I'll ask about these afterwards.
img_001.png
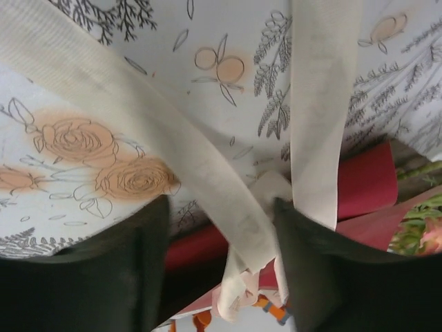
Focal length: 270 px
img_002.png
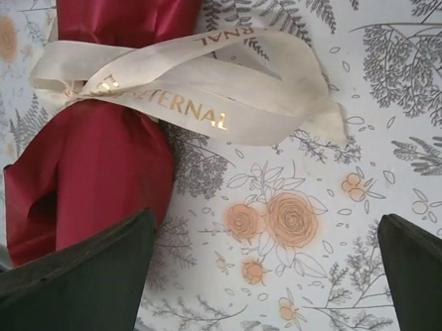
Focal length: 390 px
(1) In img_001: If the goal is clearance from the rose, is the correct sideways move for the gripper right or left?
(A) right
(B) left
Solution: (A) right
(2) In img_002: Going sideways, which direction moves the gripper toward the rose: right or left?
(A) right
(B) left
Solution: (A) right
